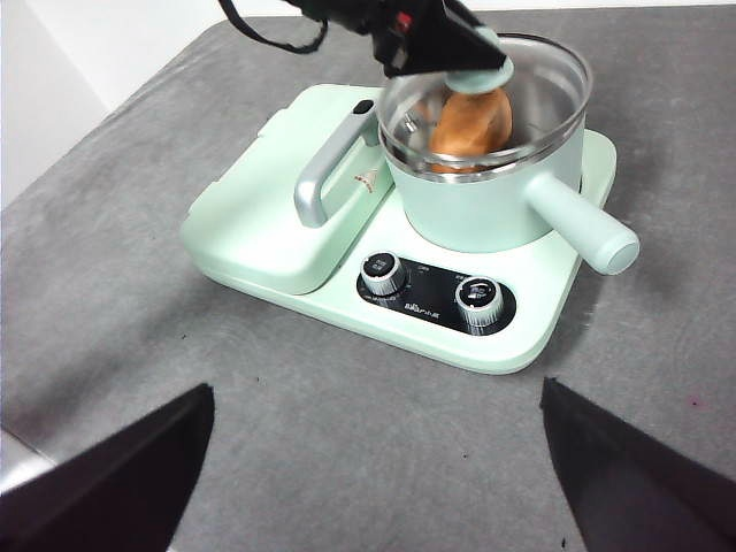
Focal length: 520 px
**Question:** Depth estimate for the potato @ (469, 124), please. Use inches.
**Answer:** Looks like 15.9 inches.

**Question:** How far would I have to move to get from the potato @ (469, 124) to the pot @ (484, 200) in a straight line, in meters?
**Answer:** It's about 0.069 meters.

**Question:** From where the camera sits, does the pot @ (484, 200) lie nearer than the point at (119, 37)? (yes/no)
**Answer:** Yes

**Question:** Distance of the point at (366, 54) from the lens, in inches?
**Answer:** Around 31.4 inches.

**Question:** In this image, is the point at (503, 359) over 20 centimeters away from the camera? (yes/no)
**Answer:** Yes

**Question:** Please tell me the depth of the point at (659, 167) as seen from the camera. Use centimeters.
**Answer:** About 50.1 centimeters.

